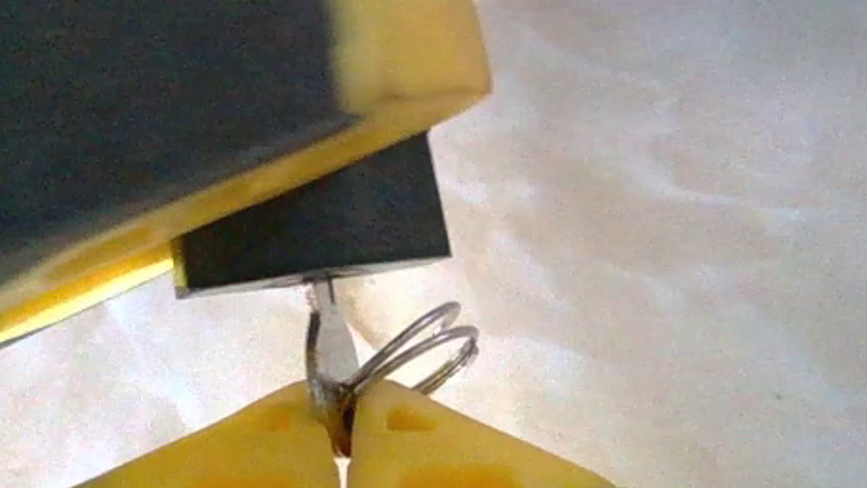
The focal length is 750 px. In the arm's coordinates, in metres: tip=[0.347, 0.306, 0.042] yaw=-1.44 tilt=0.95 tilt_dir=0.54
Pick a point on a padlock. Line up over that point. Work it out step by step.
Padlock: pixel (315, 225)
Spot straight below the gripper: (338, 424)
Error right in the picture: about 0.009 m, after correcting for the viewing angle (in raw pixels, the point is left of the landing spot)
Error up in the picture: about 0.019 m
Picture right, in the arm's axes = (cos(yaw), sin(yaw)) = (cos(-1.44), sin(-1.44)) = (0.130, -0.991)
Picture up, in the arm's axes = (-sin(yaw), cos(yaw)) = (0.991, 0.130)
Move = error right * picture right + error up * picture up = 0.009 * (0.130, -0.991) + 0.019 * (0.991, 0.130) = (0.020, -0.006) m
New position = tip + move = (0.347, 0.306) + (0.020, -0.006) = (0.367, 0.300) m
Length of the move = sqrt(0.020^2 + (-0.006)^2) = 0.021 m
Lined up before the move (within 0.02 m)? 0.021 >= 0.02, so no
